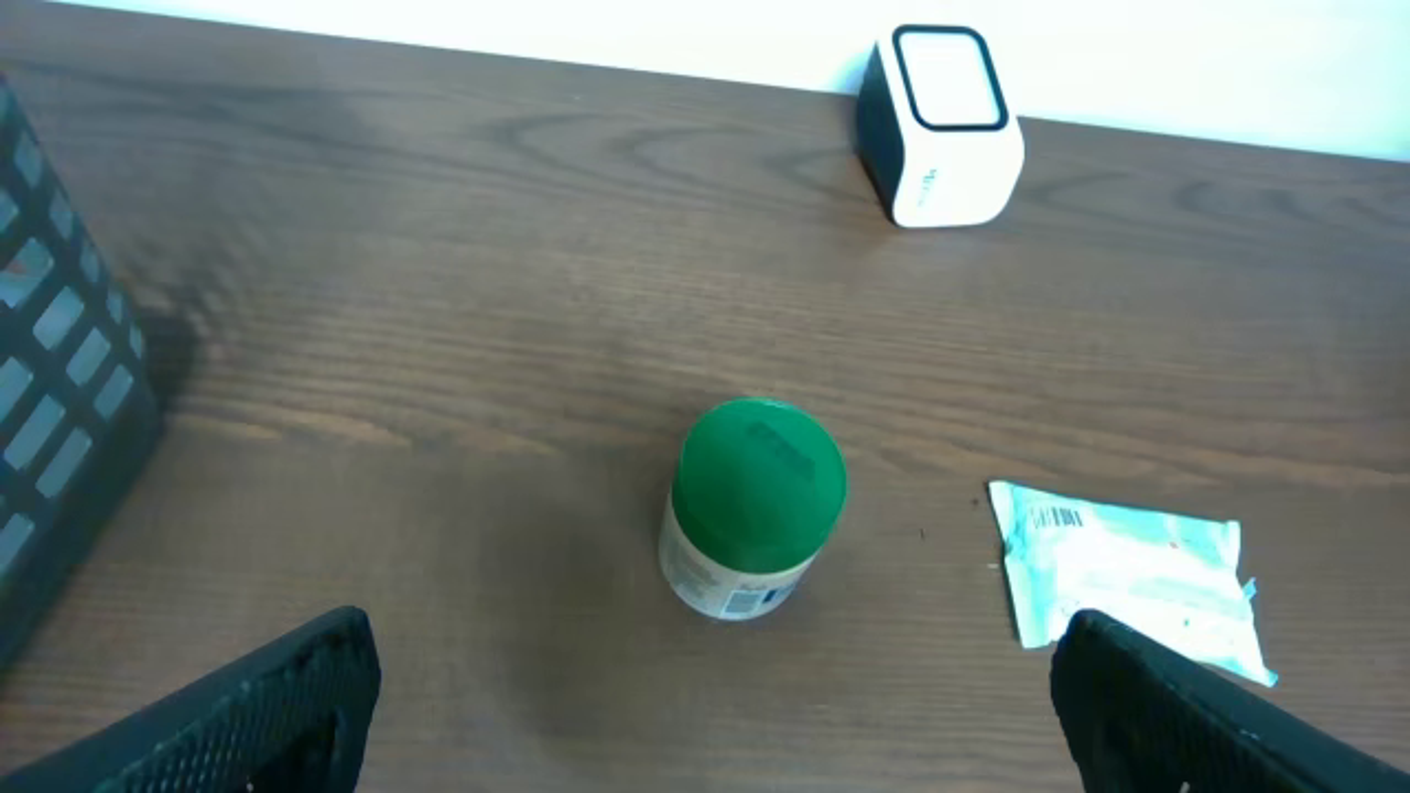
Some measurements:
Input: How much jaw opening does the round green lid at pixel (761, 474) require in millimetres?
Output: 63 millimetres
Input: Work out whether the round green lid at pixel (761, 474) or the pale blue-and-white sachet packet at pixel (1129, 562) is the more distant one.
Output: the pale blue-and-white sachet packet
